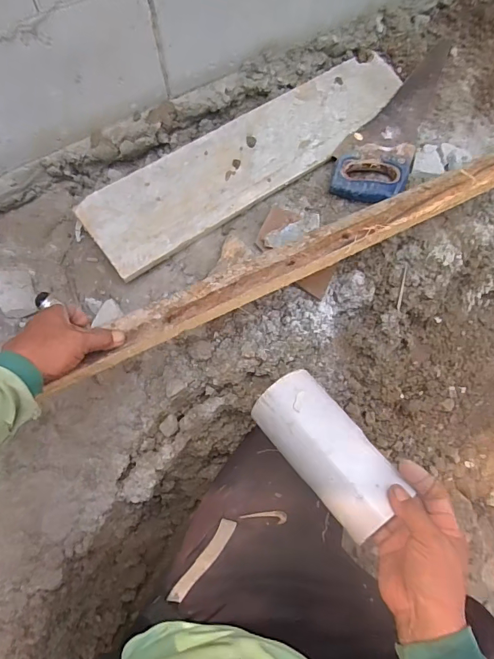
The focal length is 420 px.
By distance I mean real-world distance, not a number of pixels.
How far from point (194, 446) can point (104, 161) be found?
1.722 ft

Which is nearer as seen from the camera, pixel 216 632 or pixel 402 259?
pixel 216 632

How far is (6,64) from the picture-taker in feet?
1.957

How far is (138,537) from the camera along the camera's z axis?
2.183 ft

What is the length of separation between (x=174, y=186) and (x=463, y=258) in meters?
0.514

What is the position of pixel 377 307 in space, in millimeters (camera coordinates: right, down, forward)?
(228, -38, 740)

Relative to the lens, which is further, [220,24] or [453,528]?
[220,24]

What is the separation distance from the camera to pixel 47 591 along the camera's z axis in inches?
22.60

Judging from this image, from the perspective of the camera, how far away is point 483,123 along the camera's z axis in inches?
33.01

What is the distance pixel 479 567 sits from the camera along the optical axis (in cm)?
75.2

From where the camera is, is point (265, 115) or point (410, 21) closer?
point (265, 115)

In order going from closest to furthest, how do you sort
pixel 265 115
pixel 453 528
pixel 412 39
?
pixel 453 528, pixel 265 115, pixel 412 39

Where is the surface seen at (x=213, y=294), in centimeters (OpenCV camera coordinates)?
(-4.4, -4.5, 54.8)

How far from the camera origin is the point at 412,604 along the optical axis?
1.263 feet

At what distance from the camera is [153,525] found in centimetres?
68.9

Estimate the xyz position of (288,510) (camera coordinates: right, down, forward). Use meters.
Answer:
(0.053, 0.232, 0.541)

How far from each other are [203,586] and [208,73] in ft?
2.705

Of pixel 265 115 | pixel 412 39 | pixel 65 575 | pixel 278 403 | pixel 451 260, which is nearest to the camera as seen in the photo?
pixel 278 403

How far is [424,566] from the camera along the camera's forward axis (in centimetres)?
38.8

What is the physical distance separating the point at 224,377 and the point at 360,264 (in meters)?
0.300

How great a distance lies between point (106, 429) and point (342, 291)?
431 mm

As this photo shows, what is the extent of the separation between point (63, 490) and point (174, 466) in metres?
0.158

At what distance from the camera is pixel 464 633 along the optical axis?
36.6 centimetres
